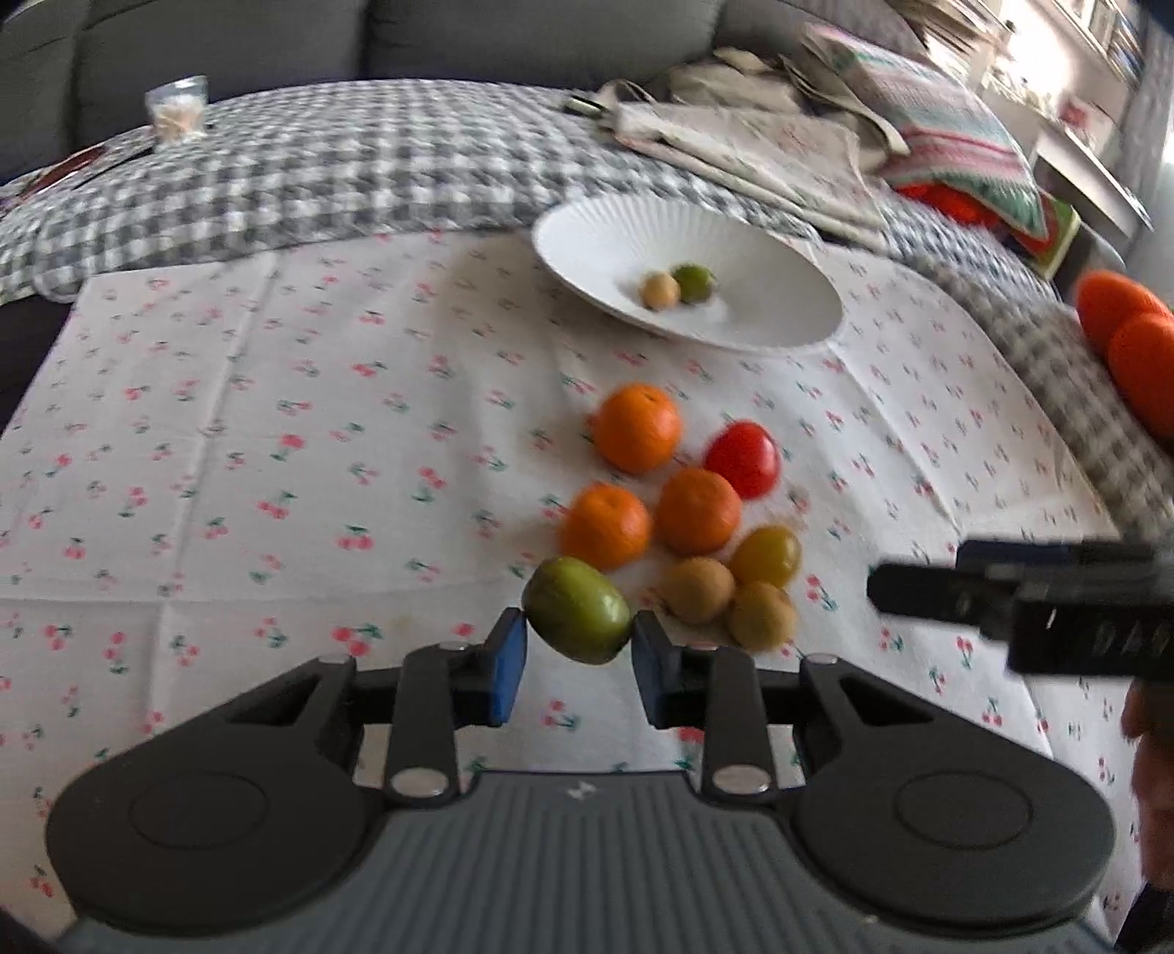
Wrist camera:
For the cherry-print cloth seen at 258,465 to get to the green fruit seen at 572,604, it must be dragged across the image to the right.
The answer for where the green fruit seen at 572,604 is vertically in the image relative to the red tomato seen at 743,452 is down.
Since the red tomato seen at 743,452 won't move, the cherry-print cloth seen at 258,465 must go to the right in the image to meet it.
